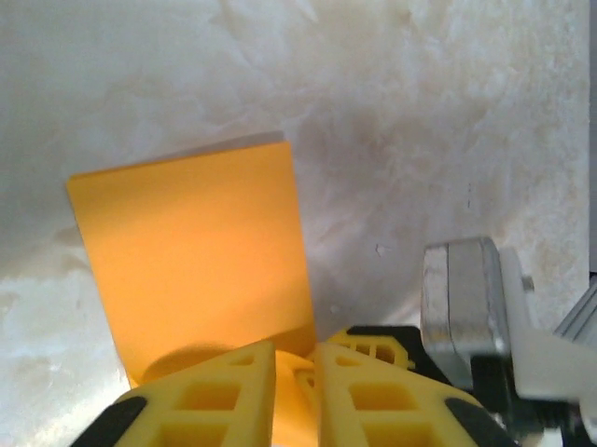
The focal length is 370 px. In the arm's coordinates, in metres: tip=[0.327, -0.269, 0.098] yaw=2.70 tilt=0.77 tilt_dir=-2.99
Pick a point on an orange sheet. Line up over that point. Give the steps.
Orange sheet: pixel (193, 239)
Where the gripper would land: (173, 296)
Offset right in the image ≈ 0.009 m
Offset up in the image ≈ 0.024 m
Image right, in the arm's axes = (cos(yaw), sin(yaw)) = (cos(2.70), sin(2.70)) = (-0.904, 0.427)
Image up, in the arm's axes = (-sin(yaw), cos(yaw)) = (-0.427, -0.904)
Move = offset right × image right + offset up × image up = 0.009 × (-0.904, 0.427) + 0.024 × (-0.427, -0.904) = (-0.018, -0.018) m
Target = tip + move = (0.327, -0.269) + (-0.018, -0.018) = (0.309, -0.287) m
Distance to move = √((-0.018)² + (-0.018)²) = 0.025 m
Lined up before the move (within 0.02 m)? 0.025 ≥ 0.02, so no
